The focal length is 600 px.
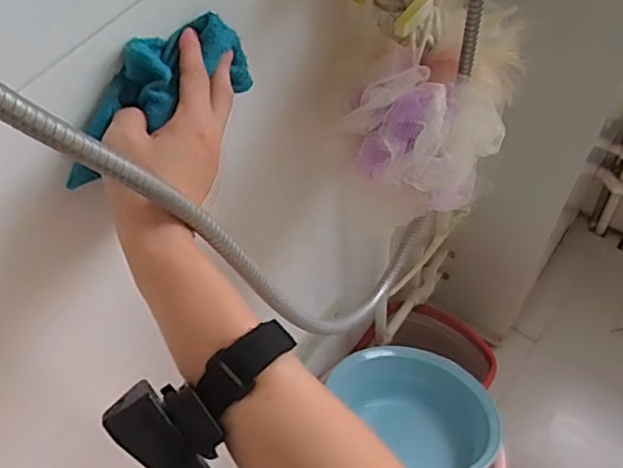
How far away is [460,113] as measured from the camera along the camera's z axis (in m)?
0.513

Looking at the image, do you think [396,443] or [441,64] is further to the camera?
[396,443]

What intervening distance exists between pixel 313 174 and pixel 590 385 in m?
0.990

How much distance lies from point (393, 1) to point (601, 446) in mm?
1106

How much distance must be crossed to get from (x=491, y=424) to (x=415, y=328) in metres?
0.317

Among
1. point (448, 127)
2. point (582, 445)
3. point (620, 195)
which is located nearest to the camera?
point (448, 127)

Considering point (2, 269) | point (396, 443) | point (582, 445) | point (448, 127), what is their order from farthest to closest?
point (582, 445), point (396, 443), point (448, 127), point (2, 269)

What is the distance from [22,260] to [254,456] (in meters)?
0.204

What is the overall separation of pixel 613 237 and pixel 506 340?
40.0 cm

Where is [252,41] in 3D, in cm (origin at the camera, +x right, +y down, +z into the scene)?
(-5.0, -16.2, 50.4)

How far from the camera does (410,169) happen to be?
50.0 centimetres

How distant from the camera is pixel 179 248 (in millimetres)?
342

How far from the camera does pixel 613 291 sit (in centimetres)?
151.5

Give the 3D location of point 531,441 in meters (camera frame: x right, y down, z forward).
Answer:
(0.488, 0.458, 1.328)

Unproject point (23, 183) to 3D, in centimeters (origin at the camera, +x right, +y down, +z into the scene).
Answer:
(-17.4, -3.0, 36.2)

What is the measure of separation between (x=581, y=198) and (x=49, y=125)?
1500mm

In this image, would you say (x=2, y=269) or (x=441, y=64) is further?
(x=441, y=64)

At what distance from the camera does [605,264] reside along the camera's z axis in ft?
5.012

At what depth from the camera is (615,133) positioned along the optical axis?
4.371 ft

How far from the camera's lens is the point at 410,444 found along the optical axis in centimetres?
96.1

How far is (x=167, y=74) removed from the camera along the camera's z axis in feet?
1.229

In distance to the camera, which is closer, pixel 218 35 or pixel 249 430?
pixel 249 430

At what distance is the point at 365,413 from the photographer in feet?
3.254
